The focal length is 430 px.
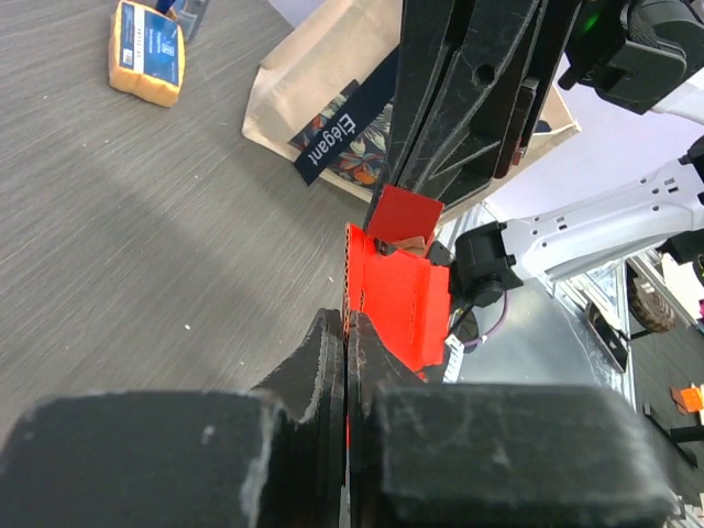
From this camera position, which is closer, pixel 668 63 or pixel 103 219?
pixel 668 63

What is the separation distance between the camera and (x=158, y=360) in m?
0.37

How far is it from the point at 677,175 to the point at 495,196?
0.42 m

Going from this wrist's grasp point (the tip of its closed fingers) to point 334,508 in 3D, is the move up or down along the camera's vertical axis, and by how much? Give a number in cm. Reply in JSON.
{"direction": "down", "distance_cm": 2.7}

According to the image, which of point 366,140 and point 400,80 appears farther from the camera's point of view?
point 366,140

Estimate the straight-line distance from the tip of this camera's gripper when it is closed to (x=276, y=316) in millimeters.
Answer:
326

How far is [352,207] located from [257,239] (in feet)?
0.56

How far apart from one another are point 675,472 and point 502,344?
9.639ft

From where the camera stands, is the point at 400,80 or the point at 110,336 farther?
the point at 110,336

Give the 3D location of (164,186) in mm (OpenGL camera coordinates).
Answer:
(-196, 83, -447)

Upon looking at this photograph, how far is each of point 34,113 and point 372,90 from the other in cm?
32.4

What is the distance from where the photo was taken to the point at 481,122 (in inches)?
7.82

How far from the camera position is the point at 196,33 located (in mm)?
544

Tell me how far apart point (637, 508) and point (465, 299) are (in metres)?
0.54

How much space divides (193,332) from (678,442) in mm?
3596

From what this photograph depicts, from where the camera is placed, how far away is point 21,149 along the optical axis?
37.7cm

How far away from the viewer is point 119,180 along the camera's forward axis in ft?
1.38

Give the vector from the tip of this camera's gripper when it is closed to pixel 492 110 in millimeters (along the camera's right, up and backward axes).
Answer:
(66, 88, -44)

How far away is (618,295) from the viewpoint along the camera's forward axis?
1.07 meters

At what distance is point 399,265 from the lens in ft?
0.62

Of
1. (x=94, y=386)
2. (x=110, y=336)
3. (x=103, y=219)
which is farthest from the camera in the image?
(x=103, y=219)

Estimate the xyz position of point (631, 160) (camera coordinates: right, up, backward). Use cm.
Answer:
(47.2, 18.0, -72.4)

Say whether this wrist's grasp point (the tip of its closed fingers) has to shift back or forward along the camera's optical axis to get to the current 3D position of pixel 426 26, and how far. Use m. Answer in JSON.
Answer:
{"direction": "forward", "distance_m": 0.021}

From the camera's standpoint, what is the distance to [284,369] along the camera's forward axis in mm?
90

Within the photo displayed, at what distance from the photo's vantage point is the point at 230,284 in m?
0.45

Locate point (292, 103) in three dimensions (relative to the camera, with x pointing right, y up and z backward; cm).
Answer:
(-7.1, 18.9, -50.2)

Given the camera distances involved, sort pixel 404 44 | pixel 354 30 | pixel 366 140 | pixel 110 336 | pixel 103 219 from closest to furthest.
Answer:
pixel 404 44 → pixel 110 336 → pixel 103 219 → pixel 354 30 → pixel 366 140
